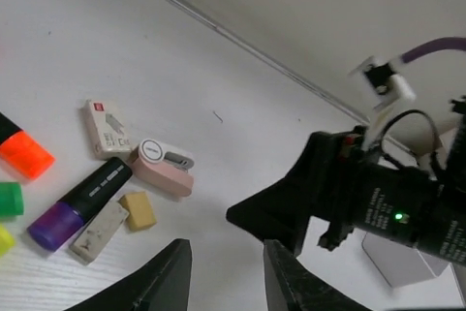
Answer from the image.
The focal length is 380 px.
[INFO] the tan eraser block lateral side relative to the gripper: left
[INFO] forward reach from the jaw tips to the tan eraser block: 131 millimeters
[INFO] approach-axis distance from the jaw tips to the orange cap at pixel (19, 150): 129 millimeters
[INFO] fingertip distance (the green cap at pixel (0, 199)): 194 millimeters
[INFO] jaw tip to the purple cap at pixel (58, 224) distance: 182 millimeters
